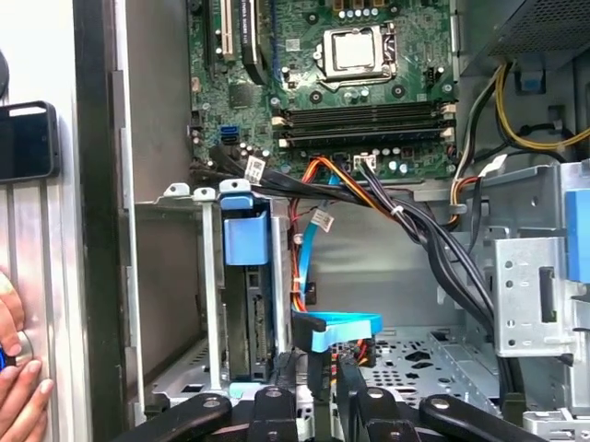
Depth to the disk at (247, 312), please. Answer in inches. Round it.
8 inches
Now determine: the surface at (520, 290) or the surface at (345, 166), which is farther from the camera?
the surface at (345, 166)
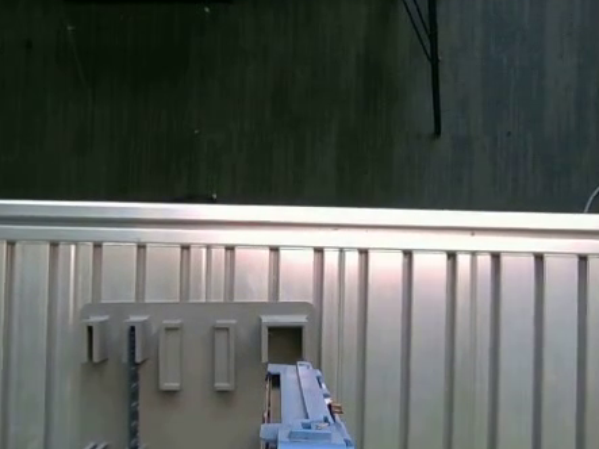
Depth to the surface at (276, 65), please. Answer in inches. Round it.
53 inches
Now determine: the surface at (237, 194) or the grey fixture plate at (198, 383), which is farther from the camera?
the surface at (237, 194)
